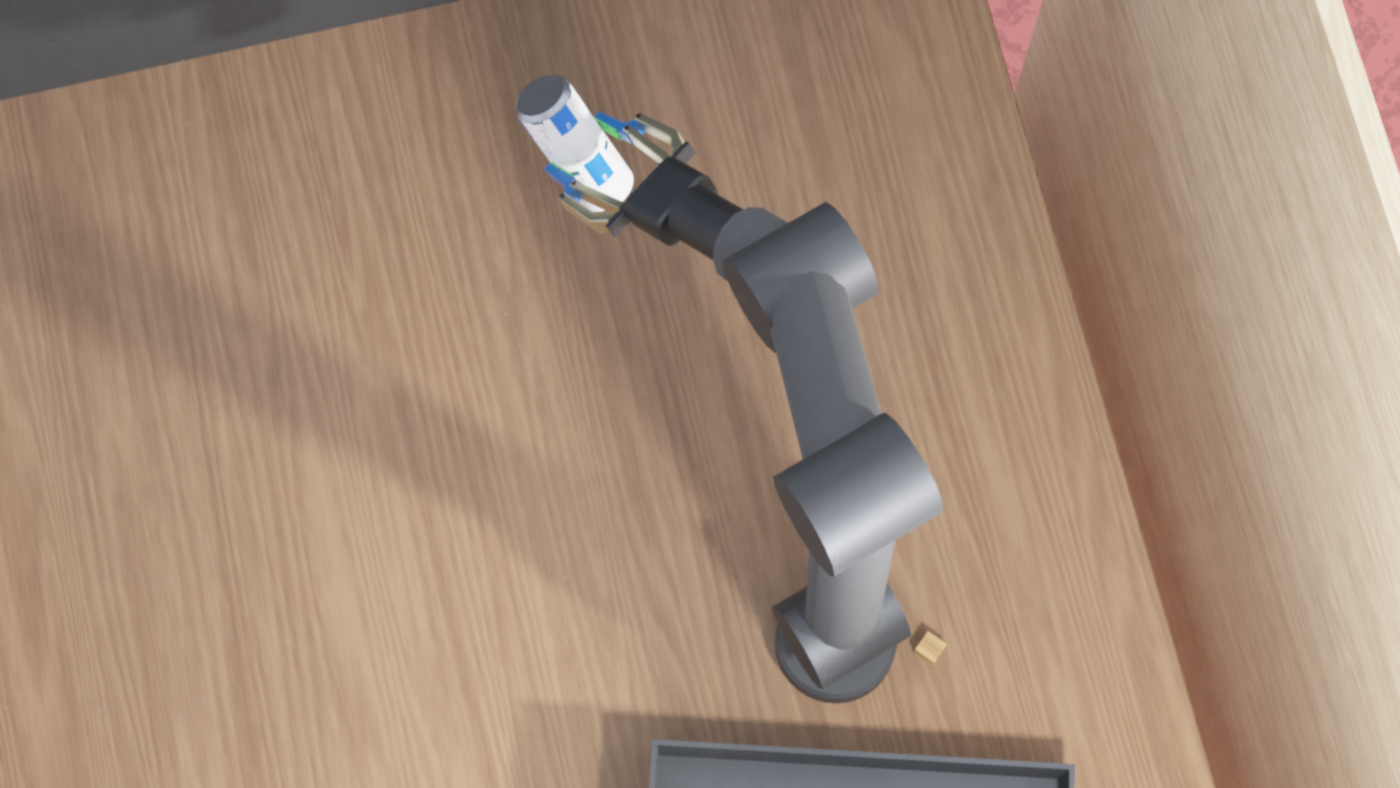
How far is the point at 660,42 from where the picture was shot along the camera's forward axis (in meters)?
2.508

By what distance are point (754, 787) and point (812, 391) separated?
0.575 metres

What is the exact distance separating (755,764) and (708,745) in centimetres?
8.5

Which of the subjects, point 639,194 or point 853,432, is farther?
point 639,194

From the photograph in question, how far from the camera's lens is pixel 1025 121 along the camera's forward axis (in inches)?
124.84

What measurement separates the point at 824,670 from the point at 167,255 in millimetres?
781

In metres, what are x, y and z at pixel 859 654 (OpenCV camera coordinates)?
(0.141, 0.230, 2.198)

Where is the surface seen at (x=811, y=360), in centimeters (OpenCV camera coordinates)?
(8.4, -2.5, 187.8)

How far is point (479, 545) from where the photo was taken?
2369 millimetres

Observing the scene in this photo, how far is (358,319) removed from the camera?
7.972 ft

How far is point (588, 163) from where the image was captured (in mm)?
2168

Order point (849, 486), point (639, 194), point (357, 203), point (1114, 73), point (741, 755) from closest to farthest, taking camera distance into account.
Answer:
point (849, 486) < point (639, 194) < point (741, 755) < point (357, 203) < point (1114, 73)

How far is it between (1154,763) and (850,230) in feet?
2.193

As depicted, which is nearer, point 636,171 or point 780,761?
point 780,761

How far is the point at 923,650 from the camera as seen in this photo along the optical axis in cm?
231.9

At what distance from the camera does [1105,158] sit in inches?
110.24

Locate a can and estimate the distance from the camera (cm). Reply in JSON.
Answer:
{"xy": [572, 137], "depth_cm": 214.3}

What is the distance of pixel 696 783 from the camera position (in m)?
2.305
